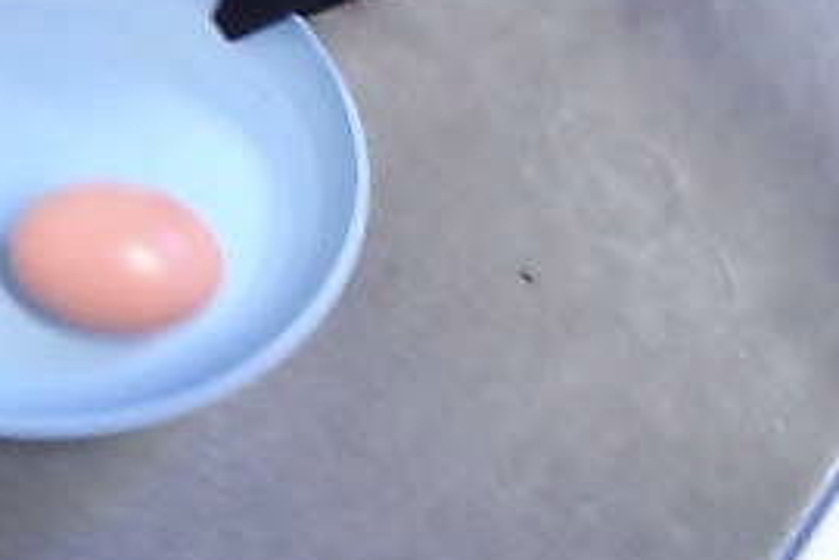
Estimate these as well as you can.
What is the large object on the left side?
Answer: It is a light blue round dish, like a bowl or plate with a raised rim.
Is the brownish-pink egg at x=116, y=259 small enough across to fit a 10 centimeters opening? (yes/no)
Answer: yes
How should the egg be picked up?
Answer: Grip it gently around its sides with light, even pressure so the shell doesn't crack.
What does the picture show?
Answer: A brownish-pink egg sits in a light blue round dish on a grey surface, with a black piece at the top edge and a white and blue edge at the lower right.
